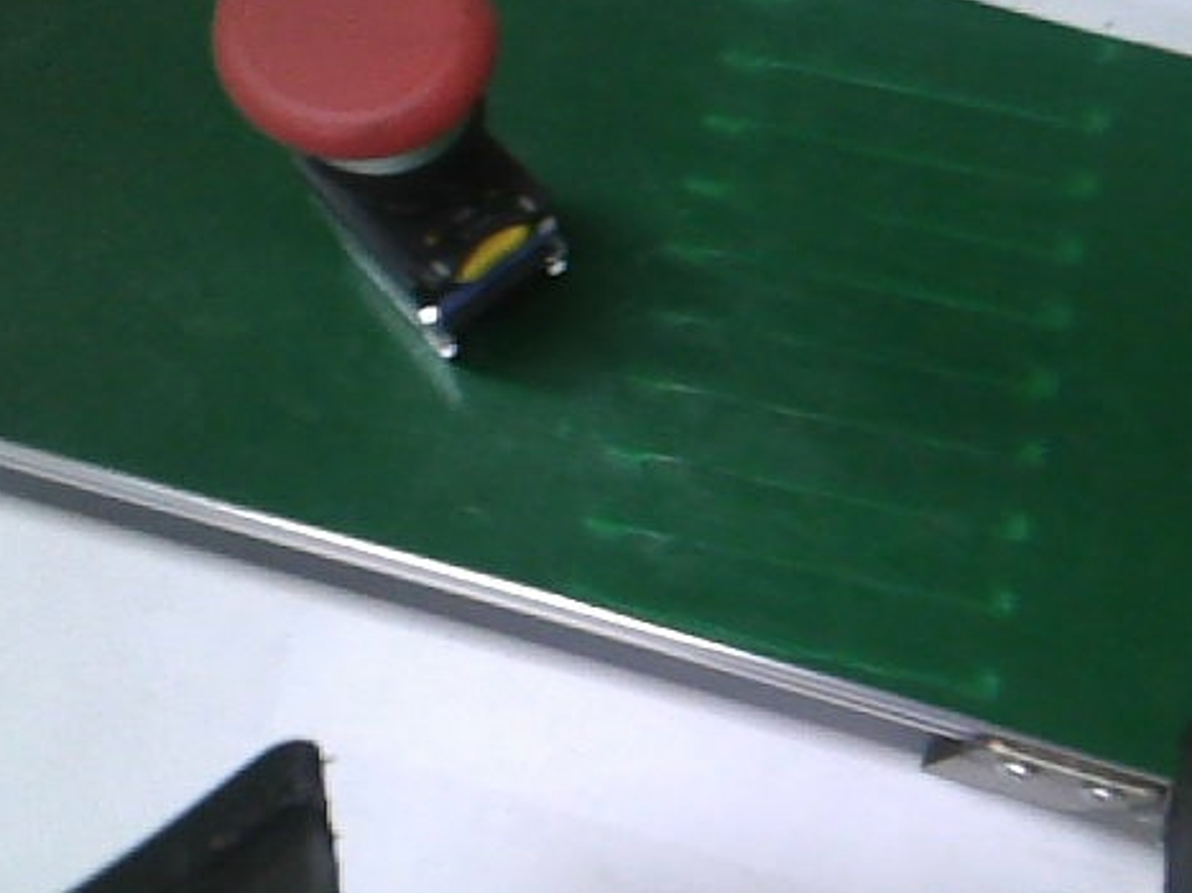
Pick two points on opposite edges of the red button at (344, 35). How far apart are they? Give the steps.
True size ≈ 3.8 cm
Endpoints: (215, 35), (496, 35)
Apparent size = 496 − 215 = 281 px
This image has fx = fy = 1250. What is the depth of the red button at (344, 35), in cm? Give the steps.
Depth = focal length × true size ÷ apparent size = 1250 × 3.8 ÷ 281 = 16.9 cm
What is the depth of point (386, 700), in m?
0.29
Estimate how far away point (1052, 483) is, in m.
0.24
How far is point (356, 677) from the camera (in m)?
0.29
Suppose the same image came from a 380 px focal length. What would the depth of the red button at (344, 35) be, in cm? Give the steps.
Depth = focal length × true size ÷ apparent size = 380 × 3.8 ÷ 281 = 5.1 cm
